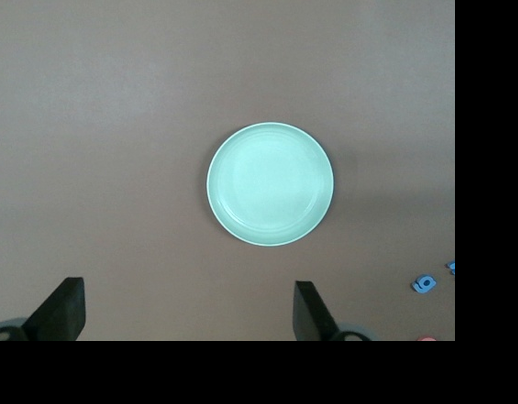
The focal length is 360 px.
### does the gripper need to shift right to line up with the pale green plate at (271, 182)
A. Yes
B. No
A

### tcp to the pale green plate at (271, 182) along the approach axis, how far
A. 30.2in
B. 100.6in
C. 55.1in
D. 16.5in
D

